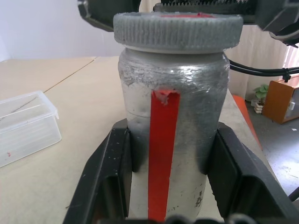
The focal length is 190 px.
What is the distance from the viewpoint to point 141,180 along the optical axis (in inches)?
3.36

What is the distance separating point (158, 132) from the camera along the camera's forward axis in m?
0.066

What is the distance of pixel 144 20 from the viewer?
0.184ft

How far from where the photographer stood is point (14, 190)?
17.3 centimetres

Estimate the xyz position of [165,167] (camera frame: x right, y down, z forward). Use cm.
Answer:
(0.6, 2.2, 7.3)

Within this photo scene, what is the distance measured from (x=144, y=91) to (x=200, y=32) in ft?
0.084

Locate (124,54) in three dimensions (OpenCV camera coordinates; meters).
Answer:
(-0.009, -0.021, 0.068)

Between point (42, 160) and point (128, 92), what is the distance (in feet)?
0.621

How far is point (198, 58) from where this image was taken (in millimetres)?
60

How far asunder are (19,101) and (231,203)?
0.336m

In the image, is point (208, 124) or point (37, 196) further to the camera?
point (37, 196)

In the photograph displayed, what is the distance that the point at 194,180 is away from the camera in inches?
3.19

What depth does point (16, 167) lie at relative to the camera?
200 mm

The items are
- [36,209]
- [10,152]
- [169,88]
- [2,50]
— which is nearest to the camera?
[169,88]

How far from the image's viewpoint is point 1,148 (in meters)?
0.209

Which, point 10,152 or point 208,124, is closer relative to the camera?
point 208,124

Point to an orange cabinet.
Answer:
(280,100)
